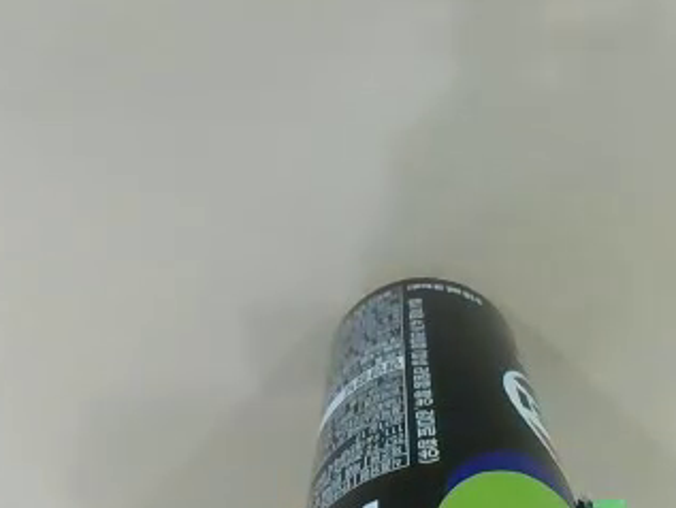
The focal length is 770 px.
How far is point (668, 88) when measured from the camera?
212 mm

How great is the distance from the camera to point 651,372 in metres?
0.231

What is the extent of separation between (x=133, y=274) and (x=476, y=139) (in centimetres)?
11.7

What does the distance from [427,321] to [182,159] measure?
0.096 m

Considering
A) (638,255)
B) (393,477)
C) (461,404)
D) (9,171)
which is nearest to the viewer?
(393,477)

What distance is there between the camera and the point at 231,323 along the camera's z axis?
0.805ft

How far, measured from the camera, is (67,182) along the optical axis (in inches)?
9.55

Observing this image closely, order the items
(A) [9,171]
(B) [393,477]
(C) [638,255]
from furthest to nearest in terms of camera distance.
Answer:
(A) [9,171]
(C) [638,255]
(B) [393,477]

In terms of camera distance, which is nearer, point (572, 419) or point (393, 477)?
point (393, 477)

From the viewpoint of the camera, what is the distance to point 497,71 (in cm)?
21.9

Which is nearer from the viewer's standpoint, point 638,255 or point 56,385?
point 638,255

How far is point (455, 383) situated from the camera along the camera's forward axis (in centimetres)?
15.4

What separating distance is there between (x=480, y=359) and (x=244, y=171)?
10.2 cm

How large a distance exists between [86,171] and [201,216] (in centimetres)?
4.2

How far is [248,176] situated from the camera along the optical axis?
23.4cm

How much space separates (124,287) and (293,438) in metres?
0.075

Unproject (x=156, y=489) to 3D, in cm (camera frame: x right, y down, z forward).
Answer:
(-6.6, 8.3, 26.2)

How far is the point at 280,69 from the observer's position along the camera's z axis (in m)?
0.227

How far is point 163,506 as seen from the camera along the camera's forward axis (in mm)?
264

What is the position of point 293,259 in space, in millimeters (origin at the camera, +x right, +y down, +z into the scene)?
(-14, 1, 238)

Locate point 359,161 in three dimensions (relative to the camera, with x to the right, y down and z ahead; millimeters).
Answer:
(6, -28, 229)

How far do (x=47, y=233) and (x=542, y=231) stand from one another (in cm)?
16.0

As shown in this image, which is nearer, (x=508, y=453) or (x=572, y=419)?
(x=508, y=453)
